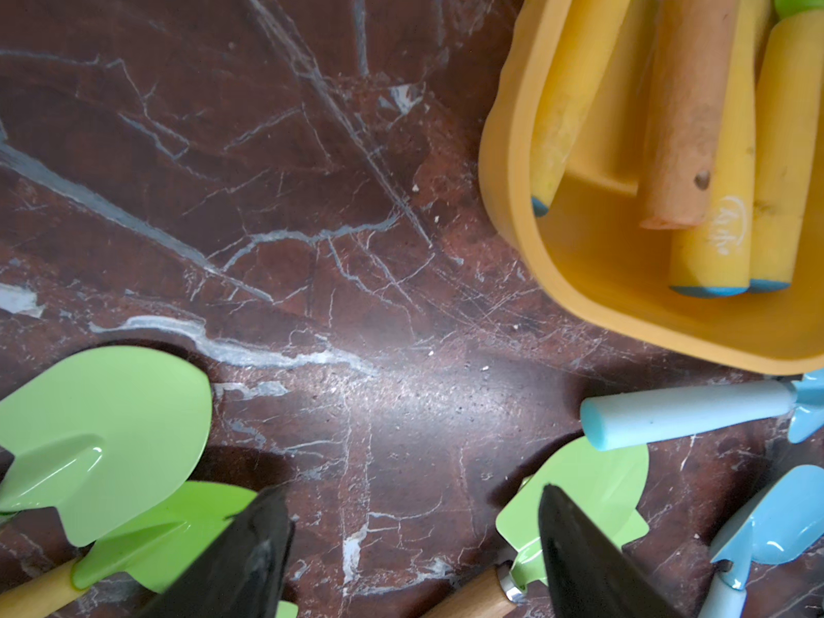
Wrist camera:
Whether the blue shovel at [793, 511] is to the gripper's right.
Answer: yep
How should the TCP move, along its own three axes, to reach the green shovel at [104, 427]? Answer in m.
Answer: 0.144 meters left / 0.032 meters down / 0.059 meters forward
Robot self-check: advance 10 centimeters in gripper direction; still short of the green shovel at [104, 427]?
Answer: nope
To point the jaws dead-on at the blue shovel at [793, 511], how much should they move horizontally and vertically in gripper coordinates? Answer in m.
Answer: 0.252 meters right / 0.127 meters down
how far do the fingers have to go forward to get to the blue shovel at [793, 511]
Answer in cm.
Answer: ~8.5 centimeters
